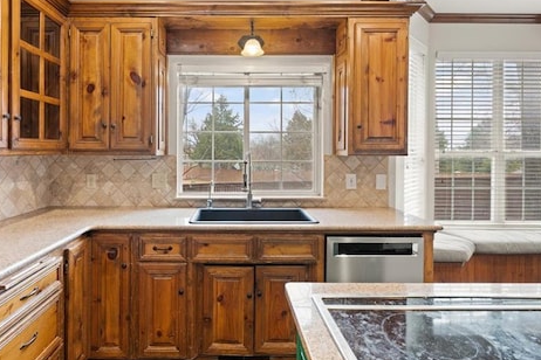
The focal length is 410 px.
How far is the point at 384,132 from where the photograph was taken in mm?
2804

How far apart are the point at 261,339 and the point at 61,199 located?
6.05ft

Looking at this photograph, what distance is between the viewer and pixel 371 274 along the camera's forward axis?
8.25 ft

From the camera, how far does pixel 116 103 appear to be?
108 inches

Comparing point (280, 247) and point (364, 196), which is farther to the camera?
point (364, 196)

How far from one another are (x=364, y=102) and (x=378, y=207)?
874 millimetres

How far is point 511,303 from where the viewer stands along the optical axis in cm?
131

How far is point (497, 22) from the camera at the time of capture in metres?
3.75

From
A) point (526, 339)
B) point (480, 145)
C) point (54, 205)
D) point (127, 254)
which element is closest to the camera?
point (526, 339)

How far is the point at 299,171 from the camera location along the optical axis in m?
3.32

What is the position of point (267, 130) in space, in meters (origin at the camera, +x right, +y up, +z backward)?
(-0.02, 0.41, -3.30)

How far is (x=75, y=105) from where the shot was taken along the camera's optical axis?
2.72 meters

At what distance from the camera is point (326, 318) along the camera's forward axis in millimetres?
1152

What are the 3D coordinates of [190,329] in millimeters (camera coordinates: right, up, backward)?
(-493, -910, -2532)

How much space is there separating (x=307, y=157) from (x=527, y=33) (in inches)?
97.8

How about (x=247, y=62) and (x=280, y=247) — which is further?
(x=247, y=62)

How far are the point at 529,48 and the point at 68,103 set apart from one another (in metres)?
4.04

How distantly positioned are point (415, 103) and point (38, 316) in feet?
10.4

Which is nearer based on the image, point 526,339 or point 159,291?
point 526,339

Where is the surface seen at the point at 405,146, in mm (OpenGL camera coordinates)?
(941, 236, -2828)

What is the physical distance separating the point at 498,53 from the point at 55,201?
4065mm

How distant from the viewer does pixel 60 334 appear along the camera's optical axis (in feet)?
6.81

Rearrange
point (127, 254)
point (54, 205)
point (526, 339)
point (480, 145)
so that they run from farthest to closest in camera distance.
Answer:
point (480, 145) → point (54, 205) → point (127, 254) → point (526, 339)
